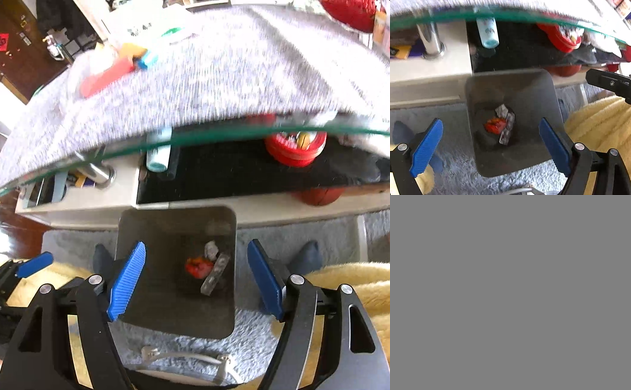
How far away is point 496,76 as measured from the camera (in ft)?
0.869

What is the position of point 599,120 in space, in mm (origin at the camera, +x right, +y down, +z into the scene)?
(240, 66, 303)

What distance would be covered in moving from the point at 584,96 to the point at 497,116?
1.832 ft

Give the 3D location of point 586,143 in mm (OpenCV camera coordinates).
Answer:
(212, 130, 316)

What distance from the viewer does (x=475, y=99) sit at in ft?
0.784

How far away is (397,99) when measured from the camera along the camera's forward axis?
0.989 ft

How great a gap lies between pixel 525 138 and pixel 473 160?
254 millimetres

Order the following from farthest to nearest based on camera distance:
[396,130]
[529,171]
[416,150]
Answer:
1. [529,171]
2. [396,130]
3. [416,150]

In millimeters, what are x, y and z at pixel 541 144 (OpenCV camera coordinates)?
(62, 93, 255)

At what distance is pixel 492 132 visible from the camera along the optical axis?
0.233 meters

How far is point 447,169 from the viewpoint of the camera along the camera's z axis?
1.216 feet

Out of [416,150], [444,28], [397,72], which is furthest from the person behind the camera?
[444,28]

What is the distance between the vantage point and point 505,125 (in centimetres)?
24.4

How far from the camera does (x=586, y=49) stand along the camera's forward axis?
441 millimetres

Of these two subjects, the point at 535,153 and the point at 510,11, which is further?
the point at 535,153

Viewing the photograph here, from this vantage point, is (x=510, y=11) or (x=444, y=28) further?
(x=444, y=28)

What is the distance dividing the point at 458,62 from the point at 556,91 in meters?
0.455

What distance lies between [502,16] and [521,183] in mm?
510

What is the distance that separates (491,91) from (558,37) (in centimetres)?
24.1

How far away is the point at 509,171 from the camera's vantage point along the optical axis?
0.222m

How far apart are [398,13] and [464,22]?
234mm

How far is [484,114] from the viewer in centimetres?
23.7

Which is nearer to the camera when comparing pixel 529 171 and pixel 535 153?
pixel 535 153
